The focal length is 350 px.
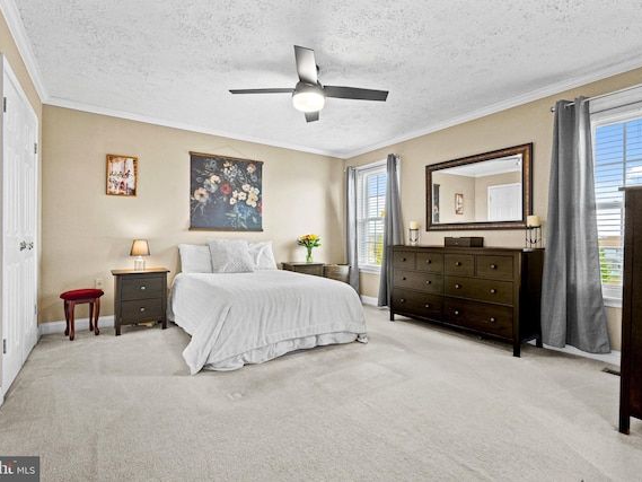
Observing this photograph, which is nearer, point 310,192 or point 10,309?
point 10,309

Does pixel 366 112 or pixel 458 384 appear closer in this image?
pixel 458 384

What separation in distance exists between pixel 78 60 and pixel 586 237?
4856mm

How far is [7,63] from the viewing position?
2.40m

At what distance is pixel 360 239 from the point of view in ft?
20.3

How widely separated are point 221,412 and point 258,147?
4.17m

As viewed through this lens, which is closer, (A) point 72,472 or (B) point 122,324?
(A) point 72,472

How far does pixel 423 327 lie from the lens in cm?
432

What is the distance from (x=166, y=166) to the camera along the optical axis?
4729mm

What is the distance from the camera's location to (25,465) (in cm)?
167

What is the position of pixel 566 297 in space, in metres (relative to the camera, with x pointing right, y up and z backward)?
(2.35, -0.54, -3.33)

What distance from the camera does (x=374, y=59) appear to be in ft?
10.0

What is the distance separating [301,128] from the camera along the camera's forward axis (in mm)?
4947

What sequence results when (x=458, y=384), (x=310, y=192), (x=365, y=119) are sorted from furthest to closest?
(x=310, y=192) → (x=365, y=119) → (x=458, y=384)

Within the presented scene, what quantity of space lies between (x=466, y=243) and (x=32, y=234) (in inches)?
178

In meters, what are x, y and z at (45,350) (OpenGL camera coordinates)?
(-2.65, -1.06, -3.39)

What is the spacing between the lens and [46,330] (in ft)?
13.0

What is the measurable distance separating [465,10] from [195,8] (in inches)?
72.7

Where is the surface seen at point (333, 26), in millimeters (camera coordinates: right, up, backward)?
(92, 1578, -2578)

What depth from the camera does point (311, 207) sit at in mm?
6091

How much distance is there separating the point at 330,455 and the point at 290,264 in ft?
12.3

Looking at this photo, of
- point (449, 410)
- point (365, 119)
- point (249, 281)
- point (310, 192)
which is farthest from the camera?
point (310, 192)

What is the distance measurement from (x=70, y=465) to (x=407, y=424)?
5.77 feet
